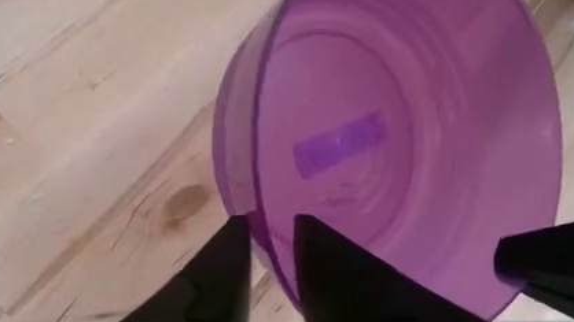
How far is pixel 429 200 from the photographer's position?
17.9 centimetres

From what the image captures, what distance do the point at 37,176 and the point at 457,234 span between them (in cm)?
19.7

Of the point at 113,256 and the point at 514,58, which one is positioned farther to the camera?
the point at 113,256

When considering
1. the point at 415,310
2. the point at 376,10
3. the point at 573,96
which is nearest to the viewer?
the point at 415,310

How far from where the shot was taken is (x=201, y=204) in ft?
0.854

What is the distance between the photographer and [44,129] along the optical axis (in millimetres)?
220

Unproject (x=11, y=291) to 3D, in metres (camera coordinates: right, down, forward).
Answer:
(-0.136, 0.065, 0.206)

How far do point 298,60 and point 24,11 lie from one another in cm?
16.8

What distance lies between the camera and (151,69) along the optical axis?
0.826ft

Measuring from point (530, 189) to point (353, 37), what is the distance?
0.286 feet

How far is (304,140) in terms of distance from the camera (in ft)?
0.482

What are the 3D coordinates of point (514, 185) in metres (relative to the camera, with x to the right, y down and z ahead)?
(0.083, 0.009, 0.175)

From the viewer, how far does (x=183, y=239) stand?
253 millimetres

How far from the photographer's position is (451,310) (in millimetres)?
65

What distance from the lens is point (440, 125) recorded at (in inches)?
7.03

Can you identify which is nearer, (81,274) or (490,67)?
(490,67)

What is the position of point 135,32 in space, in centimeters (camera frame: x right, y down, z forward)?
(-8.8, -7.5, 24.9)

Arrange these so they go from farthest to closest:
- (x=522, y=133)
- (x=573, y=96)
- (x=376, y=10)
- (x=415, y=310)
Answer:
(x=573, y=96) > (x=522, y=133) > (x=376, y=10) > (x=415, y=310)

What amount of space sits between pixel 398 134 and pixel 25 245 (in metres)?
0.185

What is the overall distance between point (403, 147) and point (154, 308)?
132 millimetres

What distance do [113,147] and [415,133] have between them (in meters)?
0.156

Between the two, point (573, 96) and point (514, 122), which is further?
point (573, 96)

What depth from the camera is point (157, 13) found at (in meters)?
0.257
